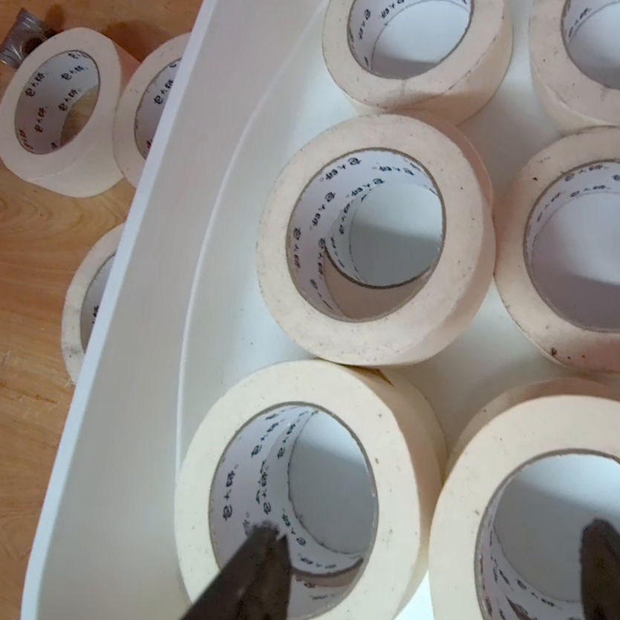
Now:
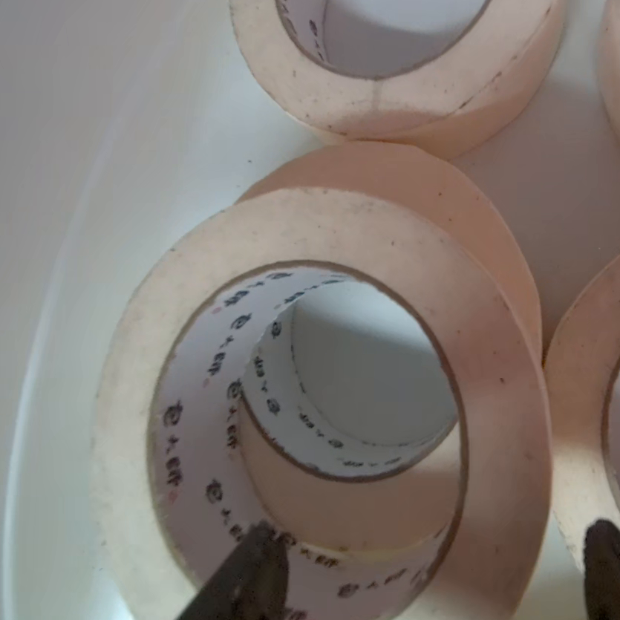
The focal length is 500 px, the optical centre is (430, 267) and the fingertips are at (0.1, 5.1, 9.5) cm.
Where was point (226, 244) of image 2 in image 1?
[328, 144]
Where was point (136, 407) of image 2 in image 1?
[280, 225]
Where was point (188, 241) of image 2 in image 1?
[309, 145]
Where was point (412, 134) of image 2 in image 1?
[423, 106]
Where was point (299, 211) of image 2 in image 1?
[365, 126]
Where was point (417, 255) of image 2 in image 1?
[423, 138]
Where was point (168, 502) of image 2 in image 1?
[294, 272]
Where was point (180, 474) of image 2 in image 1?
[299, 264]
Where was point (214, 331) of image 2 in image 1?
[318, 195]
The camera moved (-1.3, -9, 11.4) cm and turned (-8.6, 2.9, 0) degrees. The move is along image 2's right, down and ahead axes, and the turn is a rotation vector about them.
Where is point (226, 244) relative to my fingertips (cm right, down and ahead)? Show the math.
In image 1: (328, 144)
Lens distortion: small, but non-square pixels can throw off triangulation
Estimated depth ~ 12.8 cm
Right of the camera = (x - centre x) * depth / focal length = (226 - 430) * 12.8 / 500 = -5.2 cm
Down from the camera = (y - centre y) * depth / focal length = (244 - 267) * 12.8 / 500 = -0.6 cm
Offset = (right, down, depth) - fingertips = (-5.2, -0.6, 12.8) - (0.1, 5.1, 9.5) = (-5.3, -5.7, 3.3) cm
Between the fingers? no
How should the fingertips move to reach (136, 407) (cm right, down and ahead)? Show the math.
In image 1: (280, 225)
Lens distortion: small
Corrected for the turn = (280, 225) rotated by (8.6, -2.9, 0) degrees = (248, 146)
Parallax in y = 146 - 407 = -261 px
Pixels from centre = 146 - 267 = -121 px
Depth = (focal length * move down - pixels from centre * move ahead) / parallax = (500 * (-9) - (-121) * 11.4) / (-261) = (-4500 - (-1379.4)) / (-261) = -3120.6 / (-261) = 12.0 cm
Right of the camera ~ -7.1 cm
Down from the camera ~ 3.1 cm
Offset = (right, down, depth) - fingertips = (-7.1, 3.1, 12.0) - (0.1, 5.1, 9.5) = (-7.2, -2.0, 2.5) cm
Between the fingers? no
